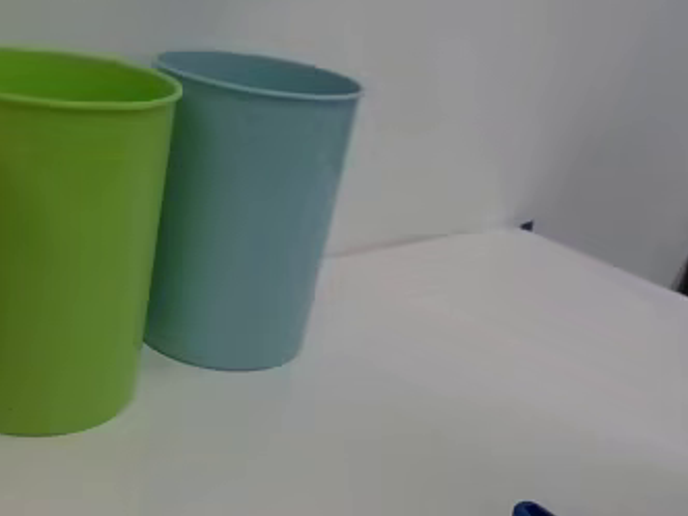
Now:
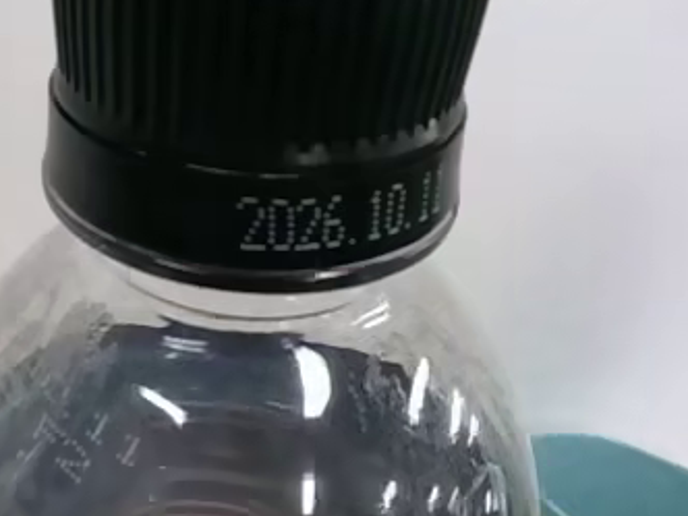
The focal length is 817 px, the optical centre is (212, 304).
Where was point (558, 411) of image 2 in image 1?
[203, 29]
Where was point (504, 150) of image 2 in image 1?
out of view
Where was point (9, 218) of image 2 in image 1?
out of view
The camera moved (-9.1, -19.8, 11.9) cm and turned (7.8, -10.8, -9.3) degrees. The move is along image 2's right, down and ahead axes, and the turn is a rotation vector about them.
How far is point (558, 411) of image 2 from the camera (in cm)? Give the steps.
In image 1: (203, 29)
Lens distortion: small
Corrected for the turn = (203, 29) rotated by (-7.8, 10.8, 9.3) degrees = (391, 158)
Disparity in y = 158 - 411 = -253 px
Pixels from centre = 158 - 304 = -146 px
Depth = (focal length × move down - pixels from centre × move ahead) / disparity = (817 × (-19.8) - (-146) × 11.9) / (-253) = (-16176.6 - (-1737.4)) / (-253) = -14439.2 / (-253) = 57.1 cm
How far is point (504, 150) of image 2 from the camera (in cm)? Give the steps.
In image 1: out of view, so can't triangulate
Depth by eye ≈ 45.6 cm
